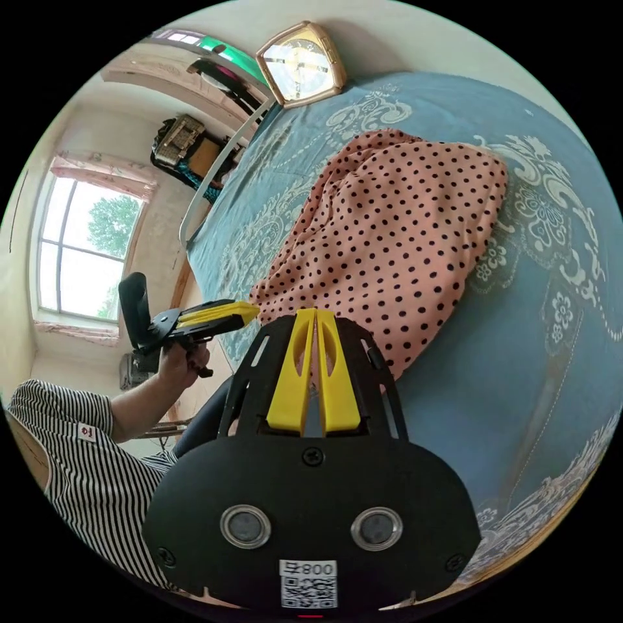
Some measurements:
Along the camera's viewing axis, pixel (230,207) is 61.8 cm out.
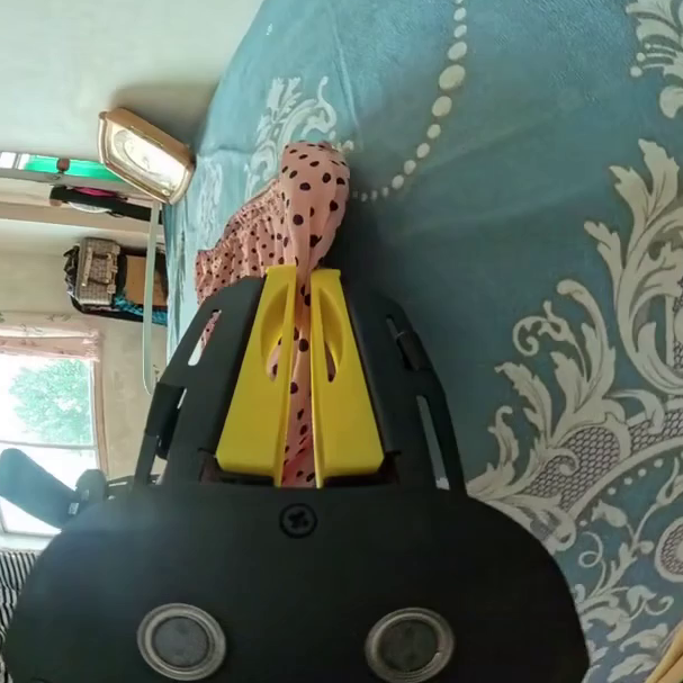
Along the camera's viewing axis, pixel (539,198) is 14.2 cm out.
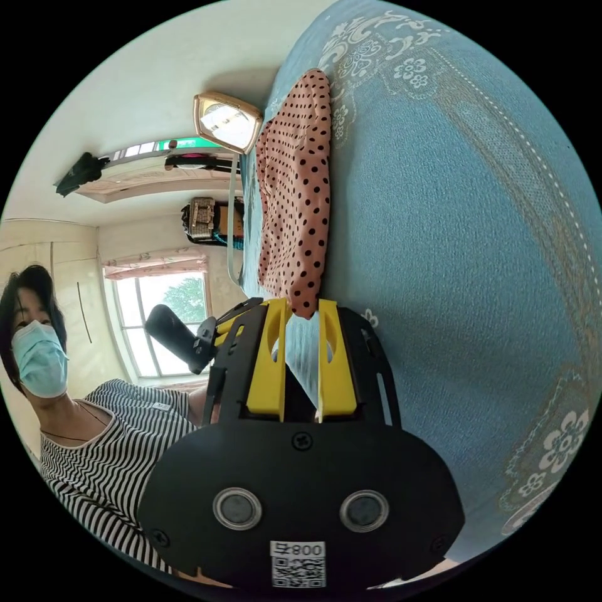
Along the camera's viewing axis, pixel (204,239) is 234.7 cm out.
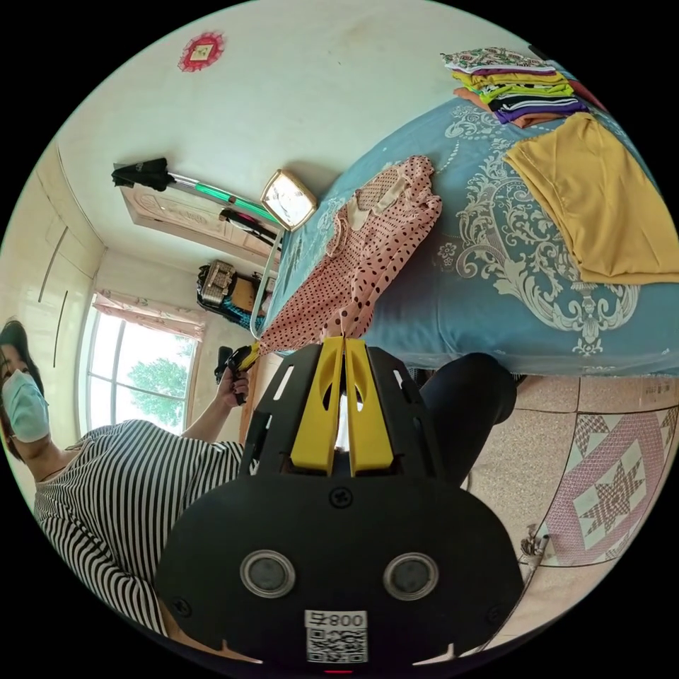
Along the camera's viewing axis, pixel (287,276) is 126.7 cm out.
